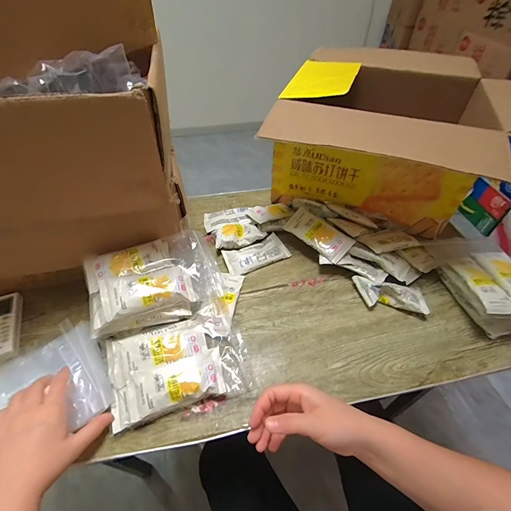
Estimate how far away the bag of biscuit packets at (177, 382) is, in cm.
45.8
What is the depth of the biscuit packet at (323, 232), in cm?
60.8
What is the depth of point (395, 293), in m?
0.526
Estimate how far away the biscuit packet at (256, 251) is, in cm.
61.8
